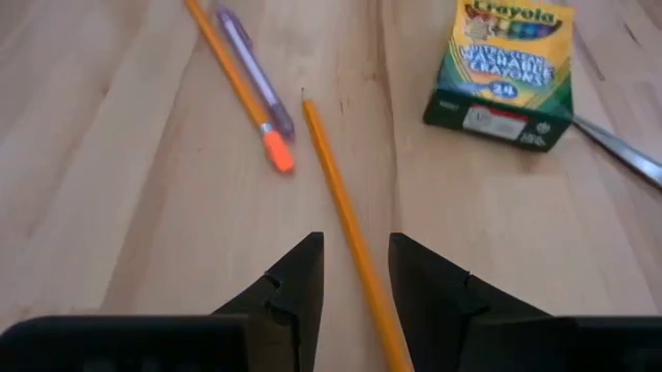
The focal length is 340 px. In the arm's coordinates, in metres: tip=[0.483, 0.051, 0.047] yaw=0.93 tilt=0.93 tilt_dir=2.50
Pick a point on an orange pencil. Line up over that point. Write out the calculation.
Orange pencil: at (279, 154)
Where the gripper would land: (352, 292)
Gap right in the image ≈ -0.037 m
Gap up in the image ≈ 0.072 m
Image right, in the arm's axes = (cos(yaw), sin(yaw)) = (cos(0.93), sin(0.93)) = (0.598, 0.802)
Image up, in the arm's axes = (-sin(yaw), cos(yaw)) = (-0.802, 0.598)
Move = gap right · image right + gap up · image up = -0.037 · (0.598, 0.802) + 0.072 · (-0.802, 0.598) = (-0.080, 0.013) m
New position = tip + move = (0.483, 0.051) + (-0.080, 0.013) = (0.403, 0.064) m
Length of the move = √((-0.080)² + 0.013²) = 0.081 m
Lined up before the move (within 0.02 m)? 0.081 ≥ 0.02, so no
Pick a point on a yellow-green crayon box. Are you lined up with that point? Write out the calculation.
Yellow-green crayon box: at (502, 94)
Where the gripper would land: (352, 292)
Gap right in the image ≈ 0.083 m
Gap up in the image ≈ 0.097 m
Image right, in the arm's axes = (cos(yaw), sin(yaw)) = (cos(0.93), sin(0.93)) = (0.598, 0.802)
Image up, in the arm's axes = (-sin(yaw), cos(yaw)) = (-0.802, 0.598)
Move = gap right · image right + gap up · image up = 0.083 · (0.598, 0.802) + 0.097 · (-0.802, 0.598) = (-0.028, 0.125) m
New position = tip + move = (0.483, 0.051) + (-0.028, 0.125) = (0.455, 0.176) m
Length of the move = √((-0.028)² + 0.125²) = 0.128 m
Lined up (within 0.02 m)? 0.128 ≥ 0.02, so no
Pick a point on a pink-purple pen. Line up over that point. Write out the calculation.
Pink-purple pen: at (235, 32)
Where the gripper would land: (352, 292)
Gap right in the image ≈ -0.077 m
Gap up in the image ≈ 0.178 m
Image right, in the arm's axes = (cos(yaw), sin(yaw)) = (cos(0.93), sin(0.93)) = (0.598, 0.802)
Image up, in the arm's axes = (-sin(yaw), cos(yaw)) = (-0.802, 0.598)
Move = gap right · image right + gap up · image up = -0.077 · (0.598, 0.802) + 0.178 · (-0.802, 0.598) = (-0.189, 0.045) m
New position = tip + move = (0.483, 0.051) + (-0.189, 0.045) = (0.294, 0.096) m
Length of the move = √((-0.189)² + 0.045²) = 0.194 m
Lined up before the move (within 0.02 m)? 0.194 ≥ 0.02, so no
